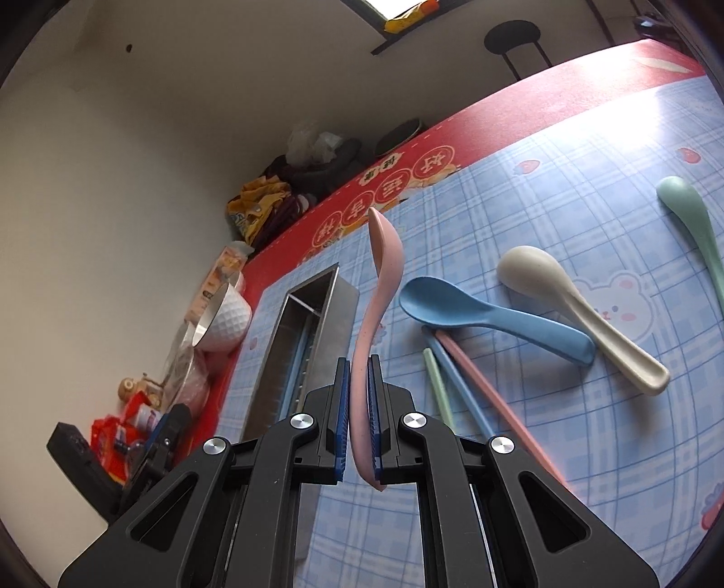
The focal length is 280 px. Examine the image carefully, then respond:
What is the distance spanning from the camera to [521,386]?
0.132 meters

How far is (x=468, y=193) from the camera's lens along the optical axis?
254mm

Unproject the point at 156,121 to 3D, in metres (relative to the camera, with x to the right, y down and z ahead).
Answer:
(-0.879, -0.782, 0.791)

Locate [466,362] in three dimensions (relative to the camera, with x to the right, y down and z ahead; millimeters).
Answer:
(67, 38, 159)

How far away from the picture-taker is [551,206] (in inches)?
6.76

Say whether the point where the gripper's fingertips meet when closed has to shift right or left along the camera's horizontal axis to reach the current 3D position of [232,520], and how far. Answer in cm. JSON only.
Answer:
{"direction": "left", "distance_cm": 3.4}

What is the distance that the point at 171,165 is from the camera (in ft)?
2.731

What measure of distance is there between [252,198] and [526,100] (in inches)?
37.33

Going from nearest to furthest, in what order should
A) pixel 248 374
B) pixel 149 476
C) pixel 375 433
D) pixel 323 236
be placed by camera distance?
1. pixel 375 433
2. pixel 149 476
3. pixel 248 374
4. pixel 323 236

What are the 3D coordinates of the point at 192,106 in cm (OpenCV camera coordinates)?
(-81.6, -96.3, 95.3)

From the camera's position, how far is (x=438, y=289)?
0.653ft

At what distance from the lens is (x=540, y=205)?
18.1cm

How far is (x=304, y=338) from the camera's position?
319mm

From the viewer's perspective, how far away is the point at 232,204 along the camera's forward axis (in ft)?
3.196

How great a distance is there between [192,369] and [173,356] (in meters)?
0.284

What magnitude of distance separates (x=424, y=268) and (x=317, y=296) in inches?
5.19

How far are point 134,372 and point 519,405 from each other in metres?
0.852

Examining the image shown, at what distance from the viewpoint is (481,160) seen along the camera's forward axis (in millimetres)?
266

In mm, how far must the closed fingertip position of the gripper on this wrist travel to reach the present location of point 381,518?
105

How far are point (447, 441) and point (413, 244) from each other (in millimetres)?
231

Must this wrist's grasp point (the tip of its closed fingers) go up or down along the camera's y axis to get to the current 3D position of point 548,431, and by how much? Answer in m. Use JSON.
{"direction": "down", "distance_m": 0.030}

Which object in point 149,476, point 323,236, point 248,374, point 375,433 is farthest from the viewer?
point 323,236

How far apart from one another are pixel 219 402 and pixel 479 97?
1.285 m

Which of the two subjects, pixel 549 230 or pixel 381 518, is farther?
pixel 549 230

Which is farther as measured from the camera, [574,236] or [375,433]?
[574,236]

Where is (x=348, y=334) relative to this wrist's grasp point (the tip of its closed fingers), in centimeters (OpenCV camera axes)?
(-1.0, -0.5, 13.4)

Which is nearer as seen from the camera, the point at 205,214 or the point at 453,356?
the point at 453,356
